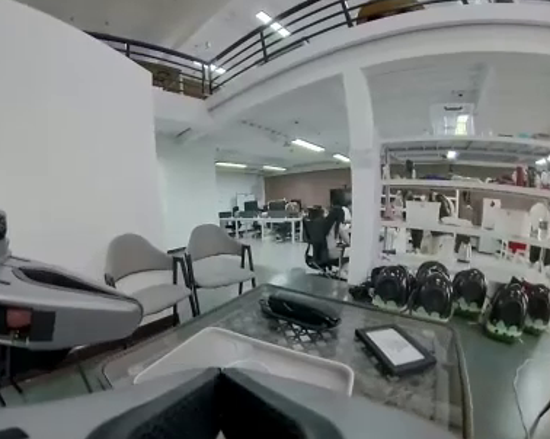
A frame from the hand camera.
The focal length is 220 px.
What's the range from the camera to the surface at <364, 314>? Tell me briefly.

Maybe 57 centimeters.

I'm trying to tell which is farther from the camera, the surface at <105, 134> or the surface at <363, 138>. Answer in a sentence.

The more distant is the surface at <363, 138>.

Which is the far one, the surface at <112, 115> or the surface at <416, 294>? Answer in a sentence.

The surface at <416, 294> is the farther one.

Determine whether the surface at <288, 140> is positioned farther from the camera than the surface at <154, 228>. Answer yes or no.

yes

